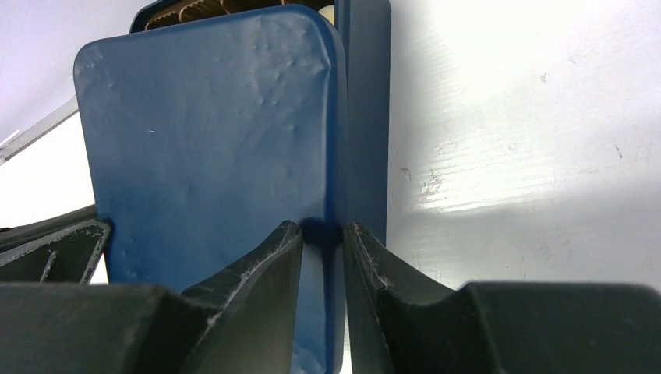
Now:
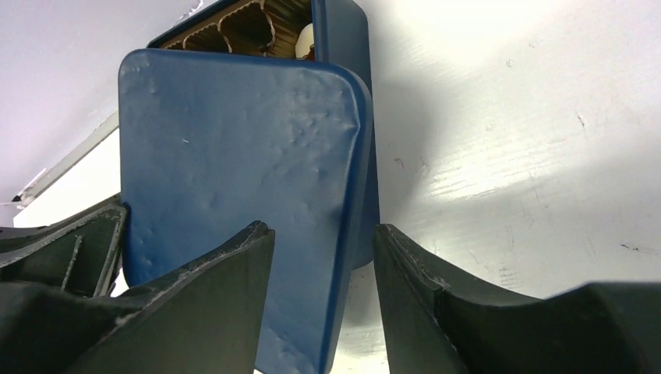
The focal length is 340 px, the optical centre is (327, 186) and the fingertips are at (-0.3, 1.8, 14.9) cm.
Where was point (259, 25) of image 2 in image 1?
[269, 0]
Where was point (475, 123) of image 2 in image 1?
[497, 140]
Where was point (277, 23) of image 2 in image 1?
[290, 0]
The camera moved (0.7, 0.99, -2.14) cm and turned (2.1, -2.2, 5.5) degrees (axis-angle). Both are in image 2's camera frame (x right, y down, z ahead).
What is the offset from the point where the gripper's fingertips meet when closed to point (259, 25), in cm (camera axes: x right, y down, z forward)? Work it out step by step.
Match in image 1: (269, 0)
Lens distortion: small
Without the rotation = (269, 0) rotated by (-2.1, 2.2, -5.5) degrees = (267, 23)
Shift in x = 267 - 259 = 8 px, too small to triangulate
Depth by eye ≈ 23.6 cm
Right of the camera = (x - centre x) · depth / focal length = (259 - 327) · 23.6 / 340 = -4.7 cm
Down from the camera = (y - centre y) · depth / focal length = (25 - 186) · 23.6 / 340 = -11.2 cm
Offset = (right, down, depth) - fingertips = (-4.7, -11.2, 23.6) - (-0.3, 1.8, 14.9) = (-4.4, -13.0, 8.7) cm
Is that point where the fingertips would close? no
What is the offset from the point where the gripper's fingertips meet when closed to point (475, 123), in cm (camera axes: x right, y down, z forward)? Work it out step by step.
Match in image 1: (497, 140)
Lens distortion: small
Without the rotation = (497, 140) rotated by (-2.1, 2.2, -5.5) degrees = (508, 135)
Shift in x = 508 - 475 = 33 px
Pixels from centre = 508 - 327 = 181 px
Depth = (focal length · move right - pixels from centre · move ahead) / shift = (340 · 0.7 - 181 · (-2.14)) / 33 = (238 - (-387.34)) / 33 = 625.34 / 33 = 18.9 cm
Right of the camera = (x - centre x) · depth / focal length = (475 - 327) · 18.9 / 340 = 8.2 cm
Down from the camera = (y - centre y) · depth / focal length = (123 - 186) · 18.9 / 340 = -3.5 cm
Offset = (right, down, depth) - fingertips = (8.2, -3.5, 18.9) - (-0.3, 1.8, 14.9) = (8.5, -5.3, 4.0) cm
Is that point where the fingertips would close? no
